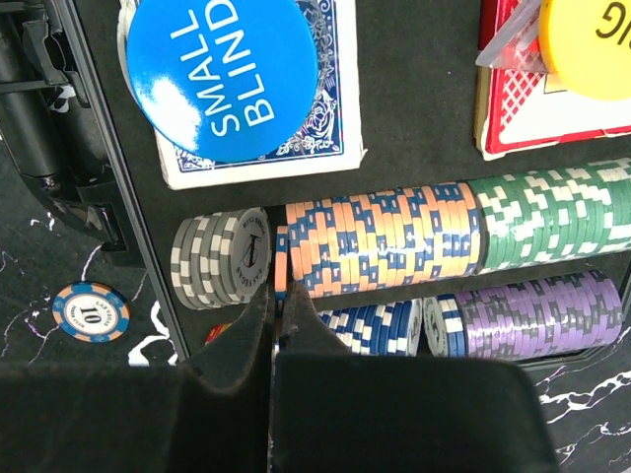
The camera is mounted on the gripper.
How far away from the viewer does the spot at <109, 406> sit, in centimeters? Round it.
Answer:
3 cm
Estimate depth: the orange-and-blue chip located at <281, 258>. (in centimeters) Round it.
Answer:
14 cm
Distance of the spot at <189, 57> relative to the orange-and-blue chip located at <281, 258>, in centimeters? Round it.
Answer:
7 cm
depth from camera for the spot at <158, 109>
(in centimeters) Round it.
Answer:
11 cm
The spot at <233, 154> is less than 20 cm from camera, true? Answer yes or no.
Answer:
yes
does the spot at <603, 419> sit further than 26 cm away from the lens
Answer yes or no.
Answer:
yes
